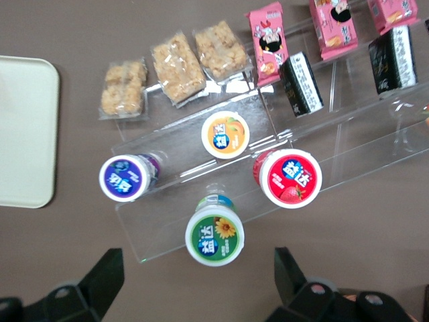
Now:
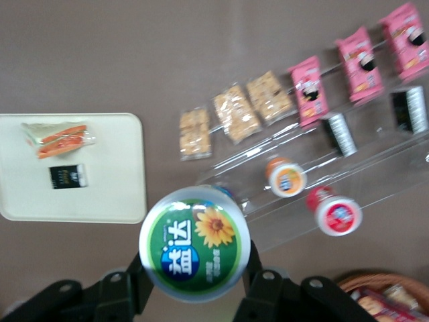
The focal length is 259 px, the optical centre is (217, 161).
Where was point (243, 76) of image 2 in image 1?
[193, 27]
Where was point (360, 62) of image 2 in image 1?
[335, 9]
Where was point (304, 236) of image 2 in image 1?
[259, 240]
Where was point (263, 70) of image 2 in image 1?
[217, 21]
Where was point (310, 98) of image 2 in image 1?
[269, 49]
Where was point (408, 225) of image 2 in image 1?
[389, 232]
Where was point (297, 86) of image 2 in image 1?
[253, 33]
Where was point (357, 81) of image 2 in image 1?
[329, 33]
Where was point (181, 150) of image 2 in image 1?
[103, 107]
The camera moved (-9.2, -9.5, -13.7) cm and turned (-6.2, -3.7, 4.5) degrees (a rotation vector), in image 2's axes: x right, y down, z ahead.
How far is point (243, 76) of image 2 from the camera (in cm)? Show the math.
In image 1: (193, 27)
Lens distortion: small
With the camera's turn undone = (193, 27) rotated by (6.2, 3.7, -4.5) degrees = (197, -8)
Disparity in y = -8 - 76 = -84 px
Pixels from centre = -8 - 161 = -169 px
Depth = (focal length · move down - pixels from centre · move ahead) / disparity = (259 · (-9.5) - (-169) · (-13.7)) / (-84) = (-2460.5 - 2315.3) / (-84) = -4775.8 / (-84) = 56.9 cm
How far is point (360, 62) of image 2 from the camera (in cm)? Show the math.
In image 1: (335, 9)
Lens distortion: small
With the camera's turn undone = (335, 9) rotated by (6.2, 3.7, -4.5) degrees = (351, -48)
Disparity in y = -48 - 62 = -110 px
Pixels from centre = -48 - 161 = -209 px
Depth = (focal length · move down - pixels from centre · move ahead) / disparity = (259 · (-9.5) - (-209) · (-13.7)) / (-110) = (-2460.5 - 2863.3) / (-110) = -5323.8 / (-110) = 48.4 cm
